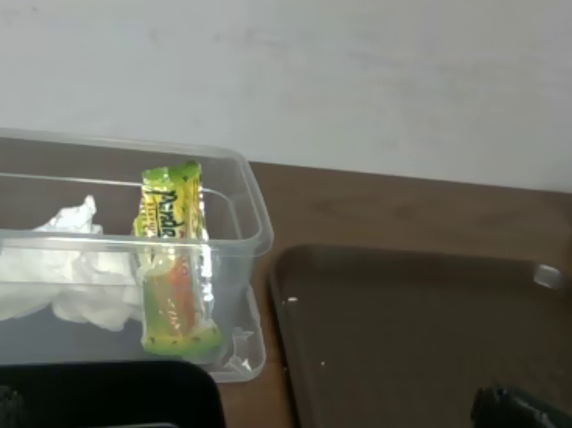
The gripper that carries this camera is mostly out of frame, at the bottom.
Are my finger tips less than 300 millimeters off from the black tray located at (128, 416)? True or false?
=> true
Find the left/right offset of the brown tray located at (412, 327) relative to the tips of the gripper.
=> It comes to 12.6 centimeters to the right.
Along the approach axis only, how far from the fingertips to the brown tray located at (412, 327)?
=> 24.6 centimeters.
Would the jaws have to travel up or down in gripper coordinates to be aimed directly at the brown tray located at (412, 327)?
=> It's down.
